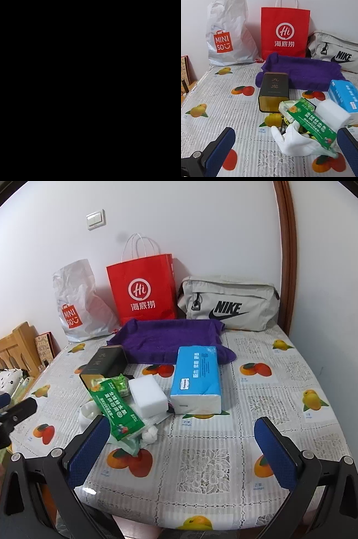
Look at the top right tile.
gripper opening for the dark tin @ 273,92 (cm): 8
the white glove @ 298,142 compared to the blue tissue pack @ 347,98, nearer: white glove
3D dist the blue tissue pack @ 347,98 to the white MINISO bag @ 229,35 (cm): 49
